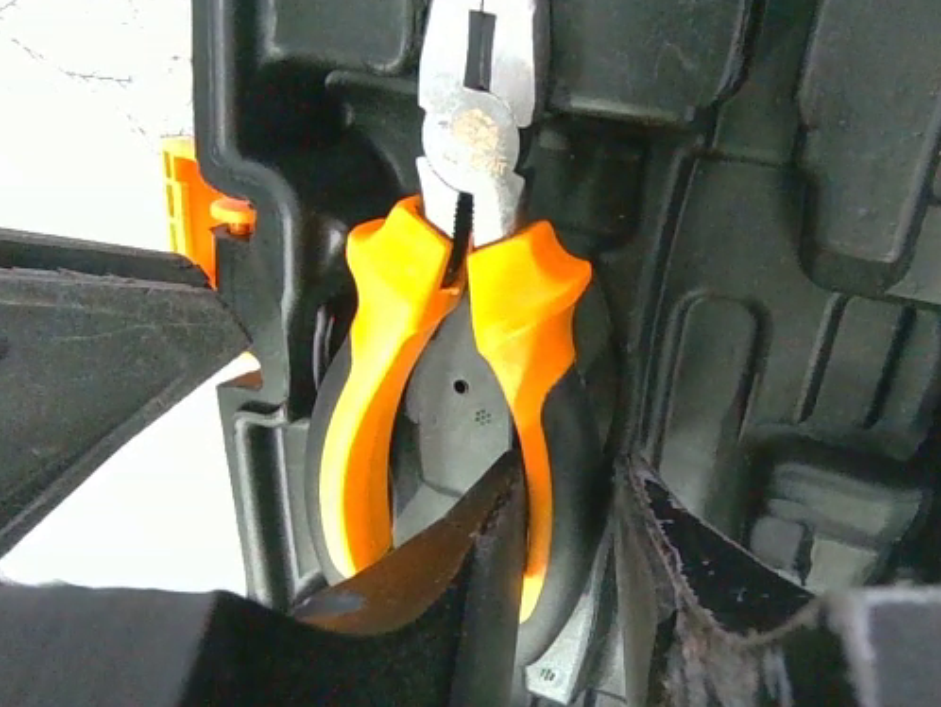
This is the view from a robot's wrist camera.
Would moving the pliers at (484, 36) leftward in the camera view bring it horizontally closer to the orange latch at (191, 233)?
Yes.
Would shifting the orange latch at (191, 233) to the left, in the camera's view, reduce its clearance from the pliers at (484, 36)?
No.
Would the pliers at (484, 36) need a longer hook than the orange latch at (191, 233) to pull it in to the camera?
No.
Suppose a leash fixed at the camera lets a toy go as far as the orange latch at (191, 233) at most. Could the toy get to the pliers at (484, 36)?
Yes.
